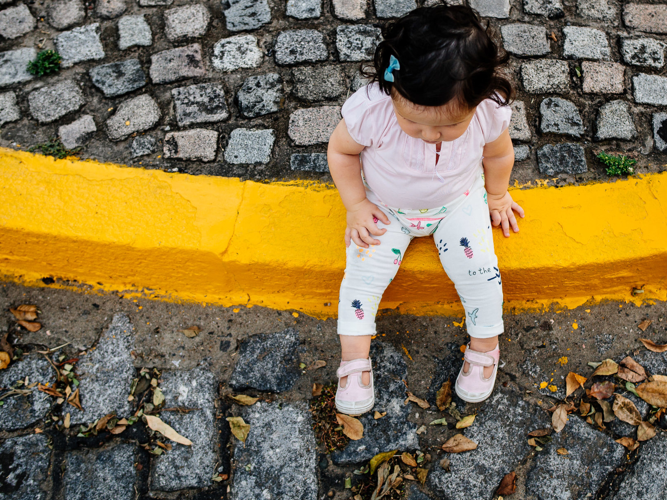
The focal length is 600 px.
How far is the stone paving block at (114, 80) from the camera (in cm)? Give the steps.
Opposite edges: (93, 83), (144, 72)
Physical span ≈ 23.4 cm
Span in pixels = √((144 − 93)² + (83 − 72)²) = 52 px
Depth = focal length × physical span ÷ span in pixels = 600 × 23.4 ÷ 52 = 270.0 cm
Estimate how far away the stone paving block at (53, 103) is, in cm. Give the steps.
Opposite edges: (30, 111), (81, 91)
Physical span ≈ 24.0 cm
Span in pixels = √((81 − 30)² + (111 − 91)²) = 55 px
Depth = focal length × physical span ÷ span in pixels = 600 × 24.0 ÷ 55 = 261.8 cm
